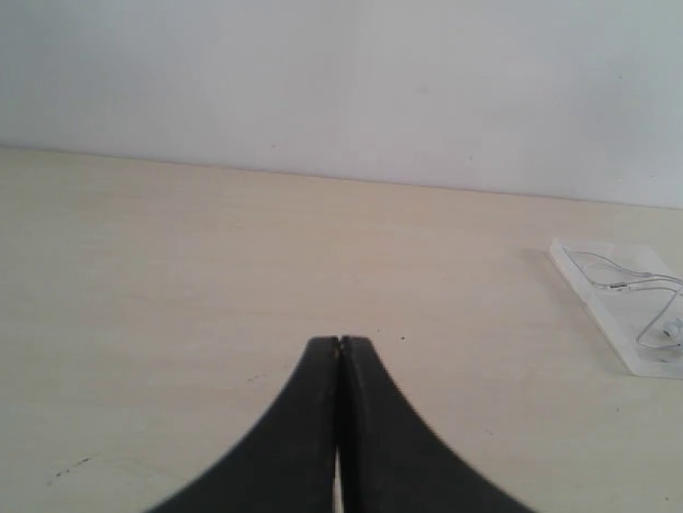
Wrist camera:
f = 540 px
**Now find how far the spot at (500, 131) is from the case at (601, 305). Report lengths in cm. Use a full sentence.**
Measured in 3D, the distance from the case at (601, 305) to the spot at (500, 131) is 27.0 centimetres.

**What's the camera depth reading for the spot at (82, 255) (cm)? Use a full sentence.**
The range from the camera to the spot at (82, 255) is 48.6 centimetres.

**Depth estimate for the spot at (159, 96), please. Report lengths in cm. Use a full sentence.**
From the lens, the spot at (159, 96) is about 63.4 centimetres away.

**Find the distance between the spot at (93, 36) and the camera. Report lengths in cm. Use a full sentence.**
The picture puts the spot at (93, 36) at a depth of 59.2 centimetres.

